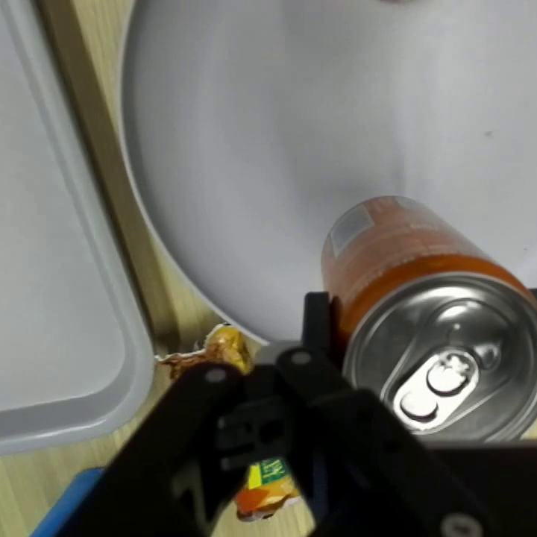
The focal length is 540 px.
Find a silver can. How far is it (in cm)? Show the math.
Location: (451, 347)
Edge pixels: (386, 296), (535, 417)
Size in pixels = sqrt((535 - 386)**2 + (417 - 296)**2) = 192 px
True size ~ 5.1 cm
Distance from the camera = focal length * true size / size in pixels = 540 * 5.1 / 192 = 14.3 cm
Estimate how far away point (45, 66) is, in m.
0.240
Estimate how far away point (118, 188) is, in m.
0.278
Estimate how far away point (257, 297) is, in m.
0.295
